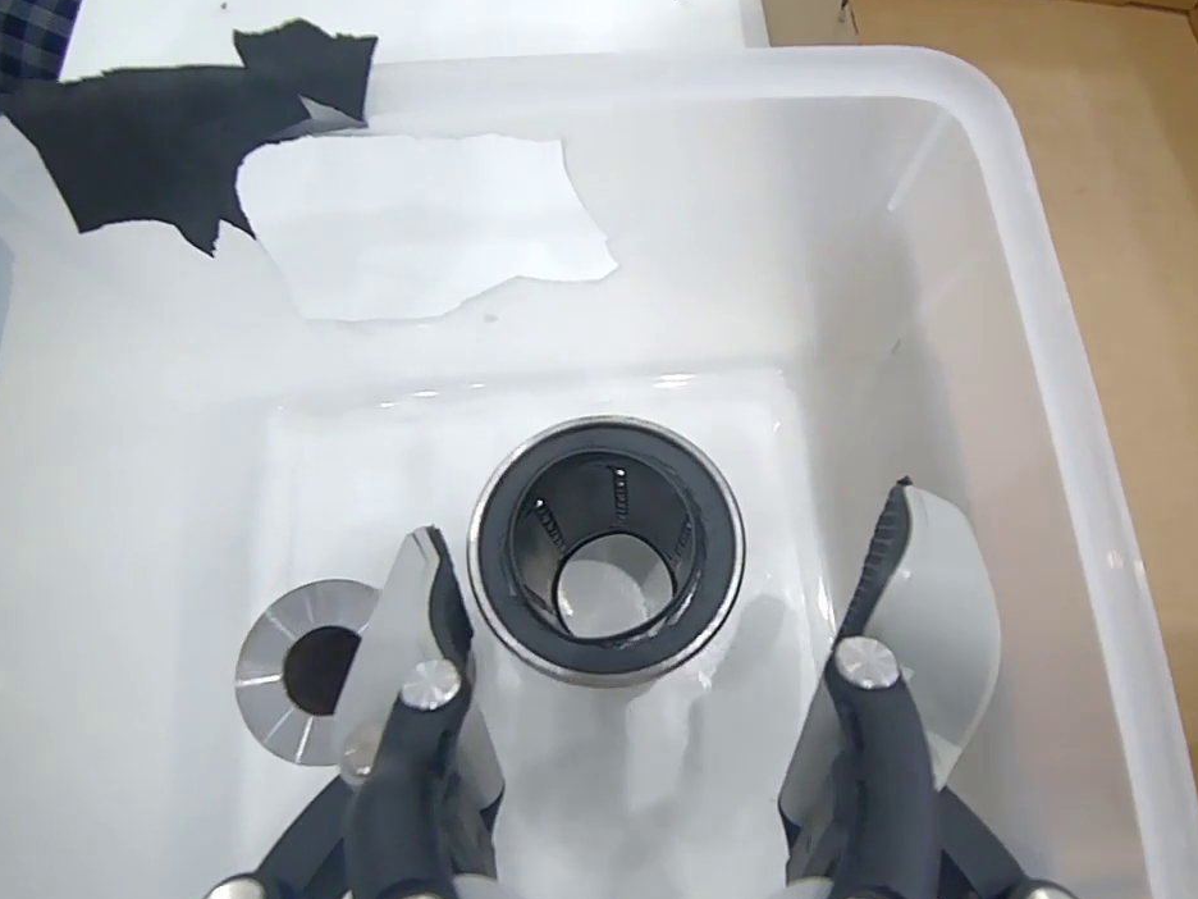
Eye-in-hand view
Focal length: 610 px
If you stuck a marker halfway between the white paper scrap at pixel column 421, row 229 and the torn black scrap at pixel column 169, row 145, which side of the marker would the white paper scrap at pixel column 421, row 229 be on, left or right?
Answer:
right
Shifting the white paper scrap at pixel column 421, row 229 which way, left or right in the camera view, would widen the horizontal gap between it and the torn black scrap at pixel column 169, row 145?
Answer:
right
